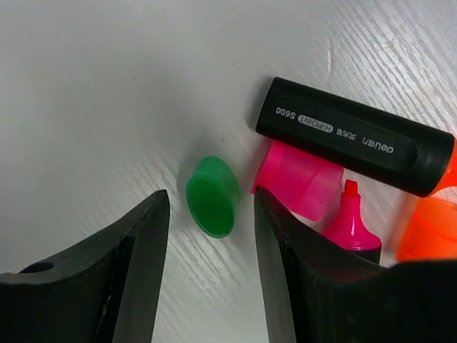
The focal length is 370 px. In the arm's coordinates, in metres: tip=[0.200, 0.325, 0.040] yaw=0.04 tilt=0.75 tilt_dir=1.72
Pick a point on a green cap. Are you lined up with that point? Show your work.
Green cap: at (213, 192)
Spot straight below the gripper: (210, 197)
Error right in the picture ≈ 0.002 m
Error up in the picture ≈ 0.003 m
Picture right, in the arm's axes = (cos(yaw), sin(yaw)) = (cos(0.04), sin(0.04)) = (0.999, 0.040)
Picture up, in the arm's axes = (-sin(yaw), cos(yaw)) = (-0.040, 0.999)
Move = error right * picture right + error up * picture up = 0.002 * (0.999, 0.040) + 0.003 * (-0.040, 0.999) = (0.002, 0.003) m
New position = tip + move = (0.200, 0.325) + (0.002, 0.003) = (0.202, 0.328) m
Distance to move = sqrt(0.002^2 + 0.003^2) = 0.004 m
Lined up (within 0.02 m)? 0.004 < 0.02, so yes
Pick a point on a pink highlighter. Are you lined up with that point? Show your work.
Pink highlighter: at (346, 230)
Spot straight below the gripper: (210, 197)
Error right in the picture ≈ 0.055 m
Error up in the picture ≈ -0.014 m
Picture right, in the arm's axes = (cos(yaw), sin(yaw)) = (cos(0.04), sin(0.04)) = (0.999, 0.040)
Picture up, in the arm's axes = (-sin(yaw), cos(yaw)) = (-0.040, 0.999)
Move = error right * picture right + error up * picture up = 0.055 * (0.999, 0.040) + (-0.014) * (-0.040, 0.999) = (0.056, -0.012) m
New position = tip + move = (0.200, 0.325) + (0.056, -0.012) = (0.256, 0.313) m
Distance to move = sqrt(0.056^2 + (-0.012)^2) = 0.057 m
Lined up (within 0.02 m)? 0.057 >= 0.02, so no
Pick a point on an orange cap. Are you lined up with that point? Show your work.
Orange cap: at (443, 230)
Spot straight below the gripper: (210, 197)
Error right in the picture ≈ 0.094 m
Error up in the picture ≈ -0.014 m
Picture right, in the arm's axes = (cos(yaw), sin(yaw)) = (cos(0.04), sin(0.04)) = (0.999, 0.040)
Picture up, in the arm's axes = (-sin(yaw), cos(yaw)) = (-0.040, 0.999)
Move = error right * picture right + error up * picture up = 0.094 * (0.999, 0.040) + (-0.014) * (-0.040, 0.999) = (0.094, -0.010) m
New position = tip + move = (0.200, 0.325) + (0.094, -0.010) = (0.294, 0.315) m
Distance to move = sqrt(0.094^2 + (-0.010)^2) = 0.095 m
Lined up (within 0.02 m)? 0.095 >= 0.02, so no
